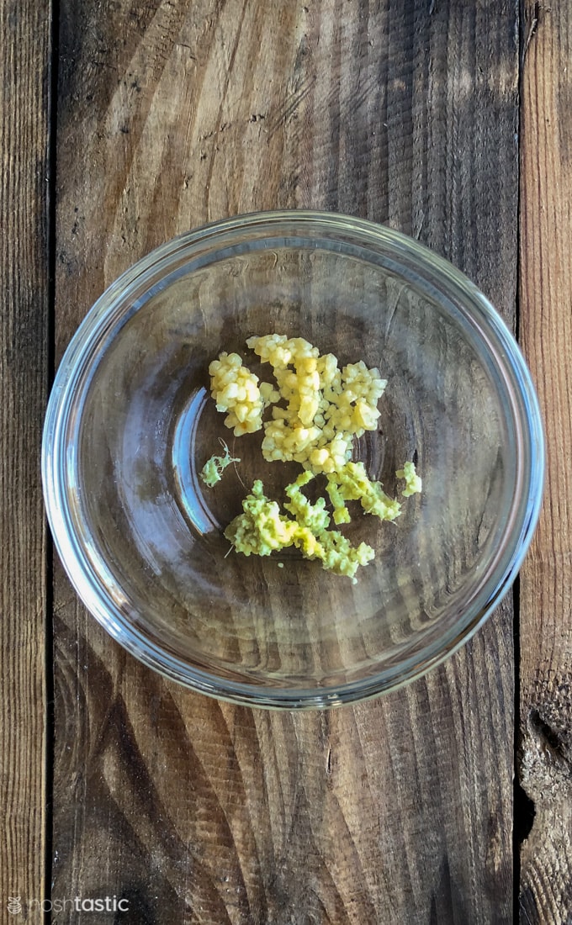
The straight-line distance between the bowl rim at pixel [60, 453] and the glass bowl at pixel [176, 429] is 3.7 centimetres.
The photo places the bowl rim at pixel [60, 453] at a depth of 31.1 centimetres.
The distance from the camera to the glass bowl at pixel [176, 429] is 32.6 centimetres.
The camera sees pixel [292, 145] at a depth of 31.8 centimetres.
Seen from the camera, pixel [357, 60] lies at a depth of 31.8 centimetres.
